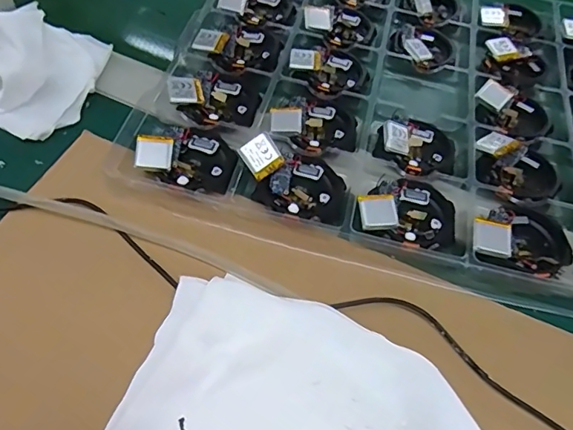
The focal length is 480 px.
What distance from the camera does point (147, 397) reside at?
0.225 meters

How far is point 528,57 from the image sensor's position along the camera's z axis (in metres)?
0.395

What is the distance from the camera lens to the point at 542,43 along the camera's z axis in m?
0.410

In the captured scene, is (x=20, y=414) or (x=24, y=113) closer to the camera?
(x=20, y=414)

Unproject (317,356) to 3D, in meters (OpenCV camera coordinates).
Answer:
(0.016, 0.072, 0.244)

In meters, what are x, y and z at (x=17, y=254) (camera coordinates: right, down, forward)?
(-0.152, 0.022, 0.272)

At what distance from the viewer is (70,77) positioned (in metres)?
0.336

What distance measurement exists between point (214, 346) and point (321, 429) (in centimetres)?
6.5

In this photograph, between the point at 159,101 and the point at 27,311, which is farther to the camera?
the point at 159,101

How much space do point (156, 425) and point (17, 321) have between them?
11.4 cm

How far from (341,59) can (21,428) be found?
32.8 cm

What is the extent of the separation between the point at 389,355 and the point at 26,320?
204 millimetres

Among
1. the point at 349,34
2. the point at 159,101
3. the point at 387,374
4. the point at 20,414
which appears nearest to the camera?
the point at 387,374

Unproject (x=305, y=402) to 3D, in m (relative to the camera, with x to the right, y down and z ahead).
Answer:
(0.009, 0.091, 0.234)

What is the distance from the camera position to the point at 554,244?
291 mm

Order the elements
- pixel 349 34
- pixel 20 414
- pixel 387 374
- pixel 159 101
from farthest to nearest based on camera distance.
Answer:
pixel 349 34
pixel 159 101
pixel 20 414
pixel 387 374

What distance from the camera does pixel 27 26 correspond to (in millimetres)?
334

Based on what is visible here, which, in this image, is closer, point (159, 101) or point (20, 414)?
point (20, 414)

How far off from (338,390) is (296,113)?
0.179 m

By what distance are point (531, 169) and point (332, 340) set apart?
194 millimetres

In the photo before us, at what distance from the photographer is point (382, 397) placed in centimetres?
23.5

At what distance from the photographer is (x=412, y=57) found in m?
0.379

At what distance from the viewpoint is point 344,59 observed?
1.246 feet
